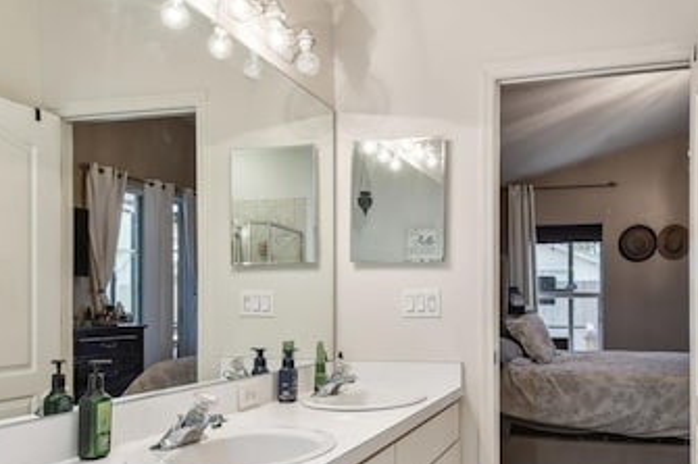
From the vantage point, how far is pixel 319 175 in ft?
8.65

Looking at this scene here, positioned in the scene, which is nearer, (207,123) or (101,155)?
(101,155)

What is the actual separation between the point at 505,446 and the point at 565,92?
231 centimetres

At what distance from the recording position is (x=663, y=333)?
633cm

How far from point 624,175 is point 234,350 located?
19.2ft

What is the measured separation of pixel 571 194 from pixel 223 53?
570cm

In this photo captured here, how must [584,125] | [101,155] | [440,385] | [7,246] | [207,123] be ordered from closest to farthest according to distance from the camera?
1. [7,246]
2. [101,155]
3. [207,123]
4. [440,385]
5. [584,125]

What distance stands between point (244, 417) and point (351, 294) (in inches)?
34.2

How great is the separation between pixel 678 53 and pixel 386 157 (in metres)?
1.16

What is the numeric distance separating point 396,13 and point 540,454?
8.33 ft

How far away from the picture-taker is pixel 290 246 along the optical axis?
242 cm

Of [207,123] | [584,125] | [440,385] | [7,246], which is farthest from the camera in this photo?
[584,125]

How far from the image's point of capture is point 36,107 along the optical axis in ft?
4.61

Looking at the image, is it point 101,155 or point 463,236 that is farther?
point 463,236

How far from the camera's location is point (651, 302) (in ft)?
21.1

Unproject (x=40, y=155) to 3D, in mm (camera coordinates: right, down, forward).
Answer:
(-630, -151, 1404)

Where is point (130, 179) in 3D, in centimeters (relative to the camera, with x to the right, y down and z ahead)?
(-54, -12, 168)

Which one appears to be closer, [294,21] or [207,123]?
[207,123]

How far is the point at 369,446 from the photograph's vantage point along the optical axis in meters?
1.45

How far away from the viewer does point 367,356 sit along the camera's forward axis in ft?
8.44

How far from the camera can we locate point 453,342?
246 cm

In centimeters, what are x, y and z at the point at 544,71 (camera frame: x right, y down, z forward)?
(76, -61, 246)

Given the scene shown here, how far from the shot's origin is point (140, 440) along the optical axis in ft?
5.11
